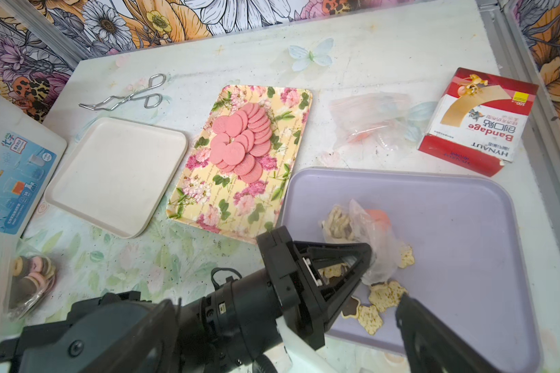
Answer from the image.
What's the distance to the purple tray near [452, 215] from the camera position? 32.0 cm
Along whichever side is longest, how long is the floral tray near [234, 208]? 29.1 cm
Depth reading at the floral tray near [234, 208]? 39.6 cm
